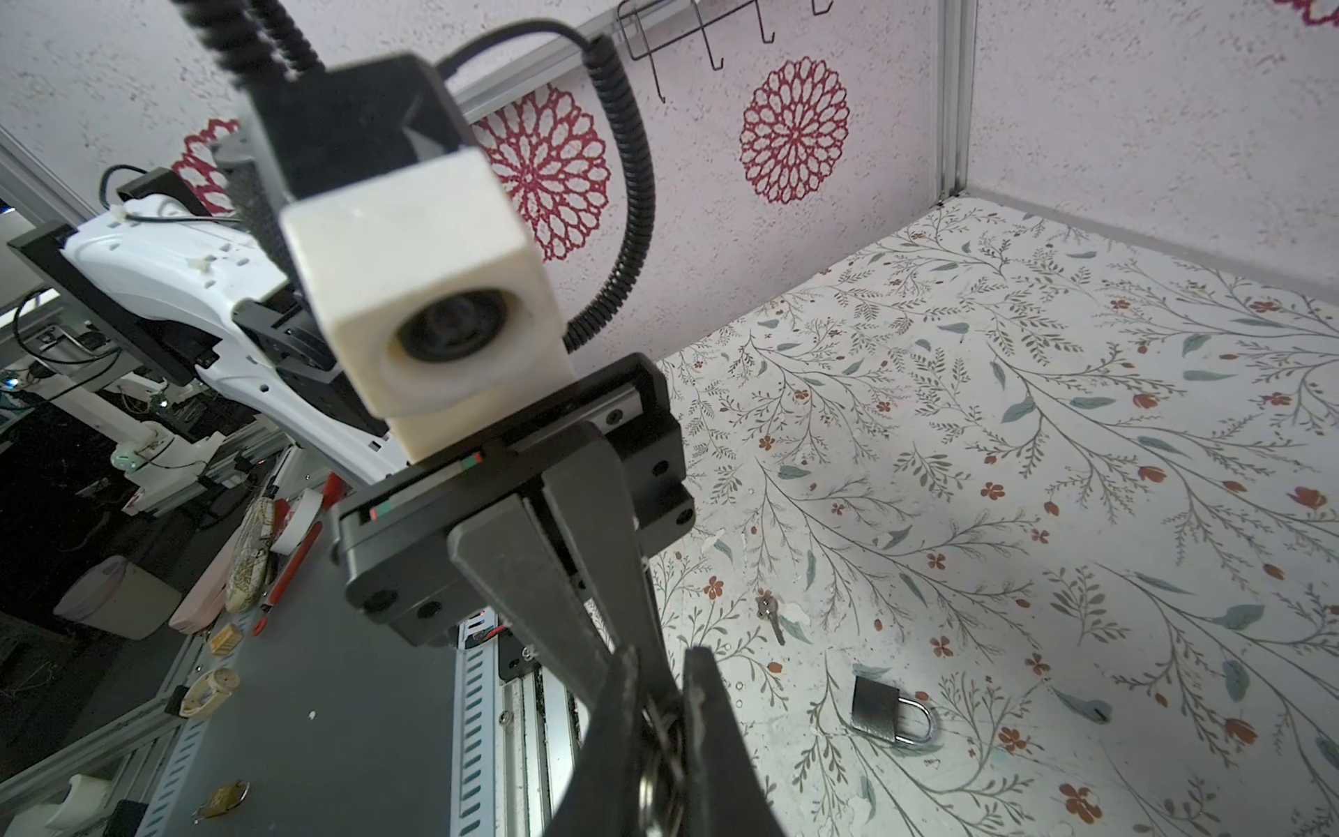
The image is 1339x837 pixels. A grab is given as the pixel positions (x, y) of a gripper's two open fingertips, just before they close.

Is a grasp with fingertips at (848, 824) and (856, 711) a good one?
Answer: No

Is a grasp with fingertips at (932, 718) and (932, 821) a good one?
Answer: No

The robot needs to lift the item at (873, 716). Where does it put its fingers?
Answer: [[889, 764], [896, 674]]

